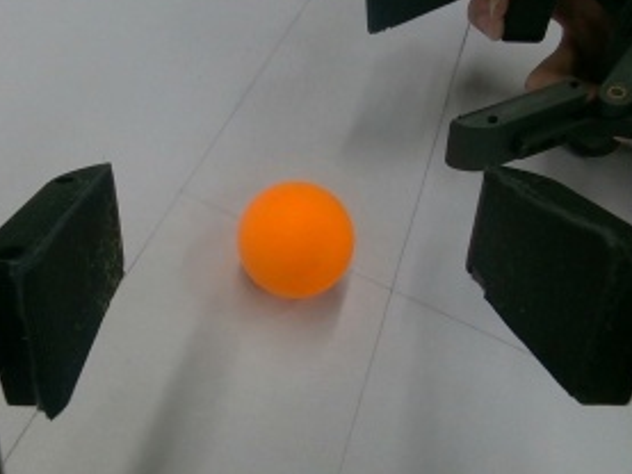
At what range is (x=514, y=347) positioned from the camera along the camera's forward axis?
202 millimetres

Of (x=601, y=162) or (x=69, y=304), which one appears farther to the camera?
(x=601, y=162)

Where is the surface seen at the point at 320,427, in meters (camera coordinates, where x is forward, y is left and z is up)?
(0.162, -0.001, -0.062)

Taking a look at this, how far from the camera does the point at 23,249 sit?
0.070m

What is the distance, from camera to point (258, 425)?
0.156 metres

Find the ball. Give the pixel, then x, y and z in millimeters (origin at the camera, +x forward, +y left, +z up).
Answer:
(295, 240), at (156, 7, -1)

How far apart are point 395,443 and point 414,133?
0.152 meters

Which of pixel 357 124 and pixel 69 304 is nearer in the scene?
pixel 69 304

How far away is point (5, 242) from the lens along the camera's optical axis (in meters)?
0.071

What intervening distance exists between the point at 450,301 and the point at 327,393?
0.221 ft

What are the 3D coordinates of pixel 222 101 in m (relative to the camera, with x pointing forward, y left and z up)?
(0.229, 0.044, 0.064)

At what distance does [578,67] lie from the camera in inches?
8.99

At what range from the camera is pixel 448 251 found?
0.220 m

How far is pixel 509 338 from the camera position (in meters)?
0.204

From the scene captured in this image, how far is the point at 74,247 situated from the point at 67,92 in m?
0.154

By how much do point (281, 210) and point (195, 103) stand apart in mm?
95

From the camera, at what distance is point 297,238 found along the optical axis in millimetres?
156

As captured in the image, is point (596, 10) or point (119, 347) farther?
point (596, 10)
